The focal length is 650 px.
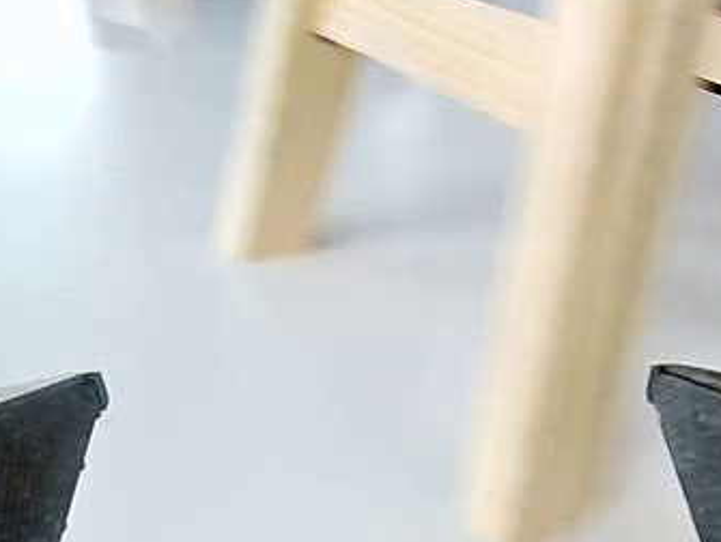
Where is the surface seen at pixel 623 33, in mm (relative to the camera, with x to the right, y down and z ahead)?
(59, -53, 155)

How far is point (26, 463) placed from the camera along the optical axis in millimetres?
78

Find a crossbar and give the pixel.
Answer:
(506, 41)

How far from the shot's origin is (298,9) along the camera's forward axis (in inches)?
10.70

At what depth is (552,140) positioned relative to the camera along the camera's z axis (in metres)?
0.17

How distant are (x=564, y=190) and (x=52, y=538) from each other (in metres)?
0.13

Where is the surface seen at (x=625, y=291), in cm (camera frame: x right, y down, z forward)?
(7.0, 0.6, 17.3)

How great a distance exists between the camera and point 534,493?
0.579ft

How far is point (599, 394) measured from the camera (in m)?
0.18

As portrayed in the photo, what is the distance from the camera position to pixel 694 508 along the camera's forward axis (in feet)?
0.29

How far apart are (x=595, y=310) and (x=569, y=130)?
0.05m

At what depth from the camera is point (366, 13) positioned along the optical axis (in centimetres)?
25.6

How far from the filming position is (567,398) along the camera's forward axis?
0.17 metres

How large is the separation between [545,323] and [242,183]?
17.5cm
